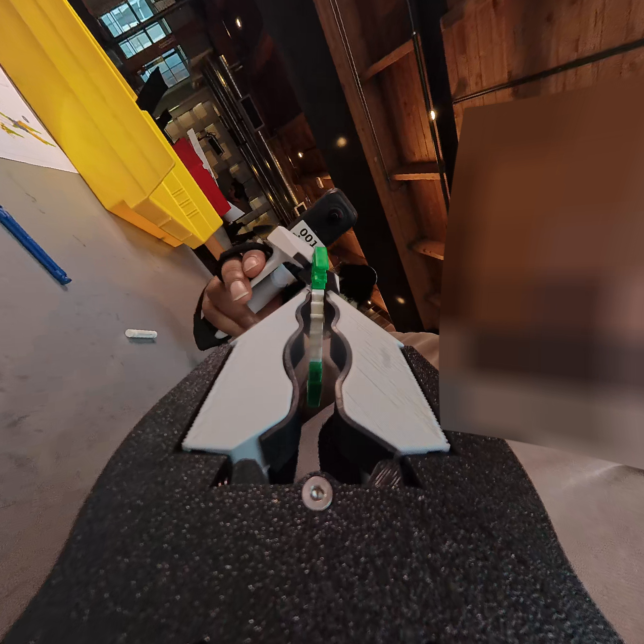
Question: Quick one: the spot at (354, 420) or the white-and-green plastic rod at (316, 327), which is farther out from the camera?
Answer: The white-and-green plastic rod at (316, 327) is more distant.

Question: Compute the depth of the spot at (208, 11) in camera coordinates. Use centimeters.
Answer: Roughly 470.8 cm.

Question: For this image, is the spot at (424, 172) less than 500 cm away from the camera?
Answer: Yes

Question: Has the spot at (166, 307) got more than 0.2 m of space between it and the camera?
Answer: Yes

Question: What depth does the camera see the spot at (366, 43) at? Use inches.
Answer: That's 130.0 in.

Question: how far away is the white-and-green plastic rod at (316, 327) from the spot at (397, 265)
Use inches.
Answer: It comes to 203.2 in.

